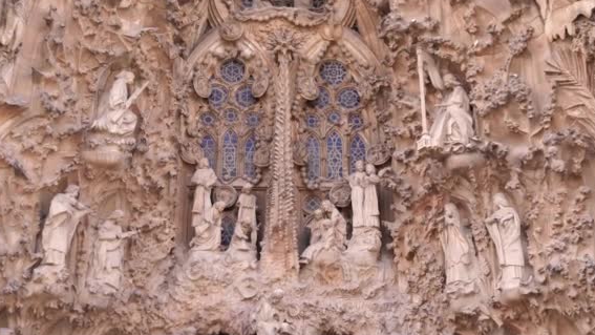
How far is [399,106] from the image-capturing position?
424 inches

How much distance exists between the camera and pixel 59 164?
381 inches

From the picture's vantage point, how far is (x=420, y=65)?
411 inches

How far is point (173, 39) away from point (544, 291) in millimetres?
5040

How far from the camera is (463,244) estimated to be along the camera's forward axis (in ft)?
32.6

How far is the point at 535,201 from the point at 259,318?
123 inches

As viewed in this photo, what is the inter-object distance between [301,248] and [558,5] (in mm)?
3913

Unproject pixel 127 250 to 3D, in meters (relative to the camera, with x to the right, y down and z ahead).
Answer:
(-1.84, 0.90, 10.12)

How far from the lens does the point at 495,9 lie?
33.6 ft

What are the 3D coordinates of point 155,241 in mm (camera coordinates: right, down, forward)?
(-1573, 816, 10362)

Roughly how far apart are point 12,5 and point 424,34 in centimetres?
443

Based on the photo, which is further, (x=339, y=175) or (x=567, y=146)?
(x=339, y=175)

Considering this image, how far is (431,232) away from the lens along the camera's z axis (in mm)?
10335

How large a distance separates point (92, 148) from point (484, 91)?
13.7 feet

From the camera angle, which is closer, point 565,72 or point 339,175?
point 565,72

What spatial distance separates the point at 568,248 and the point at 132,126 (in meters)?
4.66

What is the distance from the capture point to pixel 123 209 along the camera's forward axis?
33.5 ft

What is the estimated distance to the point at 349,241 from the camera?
35.1 ft

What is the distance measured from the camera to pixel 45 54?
385 inches

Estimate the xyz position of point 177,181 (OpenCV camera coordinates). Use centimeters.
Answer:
(-139, 16, 1085)
